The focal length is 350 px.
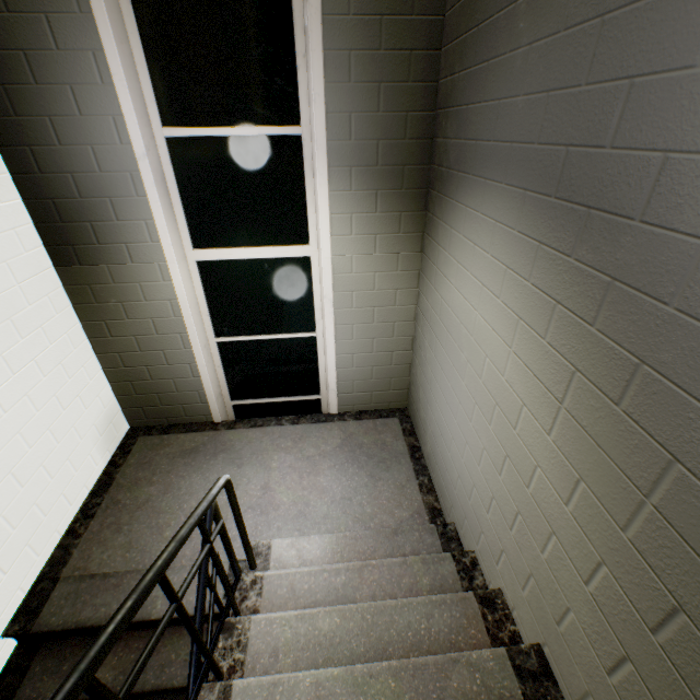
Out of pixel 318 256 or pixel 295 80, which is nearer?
pixel 295 80

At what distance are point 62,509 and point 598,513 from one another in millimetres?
3539

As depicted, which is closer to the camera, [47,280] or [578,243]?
[578,243]

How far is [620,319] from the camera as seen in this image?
104 centimetres

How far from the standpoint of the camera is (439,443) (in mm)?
2848

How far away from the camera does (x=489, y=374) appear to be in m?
1.89

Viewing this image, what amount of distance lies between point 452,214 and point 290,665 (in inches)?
103

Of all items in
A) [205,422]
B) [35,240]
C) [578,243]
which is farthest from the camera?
[205,422]

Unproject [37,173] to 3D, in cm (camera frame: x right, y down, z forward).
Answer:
(-220, -124, 246)

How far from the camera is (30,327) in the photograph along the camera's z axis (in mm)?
2543

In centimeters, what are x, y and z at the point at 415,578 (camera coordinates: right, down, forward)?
(39, 138, 211)

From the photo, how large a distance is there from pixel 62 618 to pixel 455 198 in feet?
12.1

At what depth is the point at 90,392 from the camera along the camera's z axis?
3145mm

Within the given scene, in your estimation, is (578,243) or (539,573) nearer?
(578,243)

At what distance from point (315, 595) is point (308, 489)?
41.1 inches

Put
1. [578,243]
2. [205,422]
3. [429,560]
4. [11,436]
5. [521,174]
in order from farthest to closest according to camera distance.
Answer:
[205,422], [11,436], [429,560], [521,174], [578,243]

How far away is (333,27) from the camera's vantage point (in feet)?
7.21

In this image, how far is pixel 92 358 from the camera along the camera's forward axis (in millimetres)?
3201

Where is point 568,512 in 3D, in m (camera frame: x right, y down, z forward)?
(0.82, 0.61, 1.32)

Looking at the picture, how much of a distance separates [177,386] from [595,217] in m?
3.56

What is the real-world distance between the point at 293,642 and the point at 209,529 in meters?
0.68

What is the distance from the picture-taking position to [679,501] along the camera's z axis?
891mm

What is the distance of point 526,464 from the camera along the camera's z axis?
1.58m
